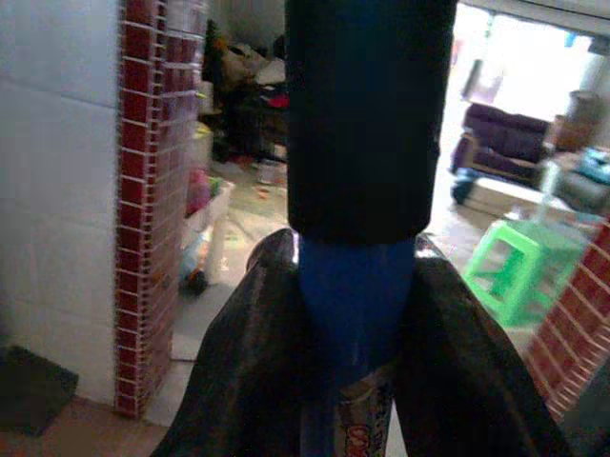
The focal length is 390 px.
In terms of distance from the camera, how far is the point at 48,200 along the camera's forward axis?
2.393 feet

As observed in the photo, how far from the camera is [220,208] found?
124.0 centimetres

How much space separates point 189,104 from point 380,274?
0.761m

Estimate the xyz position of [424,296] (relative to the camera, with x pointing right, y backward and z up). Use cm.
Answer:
(2.0, -6.7, -1.2)

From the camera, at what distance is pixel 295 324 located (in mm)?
62

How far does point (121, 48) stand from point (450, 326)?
68.6cm

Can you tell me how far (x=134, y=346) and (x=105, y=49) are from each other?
0.574 meters

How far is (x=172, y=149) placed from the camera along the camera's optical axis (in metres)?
0.718

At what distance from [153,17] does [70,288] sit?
566 mm

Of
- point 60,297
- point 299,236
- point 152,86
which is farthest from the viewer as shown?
point 60,297

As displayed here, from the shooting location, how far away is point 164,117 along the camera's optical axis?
0.654m

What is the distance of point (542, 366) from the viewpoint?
844mm

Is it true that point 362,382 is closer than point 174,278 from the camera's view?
Yes

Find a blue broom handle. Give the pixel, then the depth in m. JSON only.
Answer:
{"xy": [355, 295], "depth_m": 0.063}

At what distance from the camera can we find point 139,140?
0.648m

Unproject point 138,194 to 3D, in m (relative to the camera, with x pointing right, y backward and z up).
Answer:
(-0.302, -0.684, 0.053)

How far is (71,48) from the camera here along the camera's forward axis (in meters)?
0.615

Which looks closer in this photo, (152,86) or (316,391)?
(316,391)
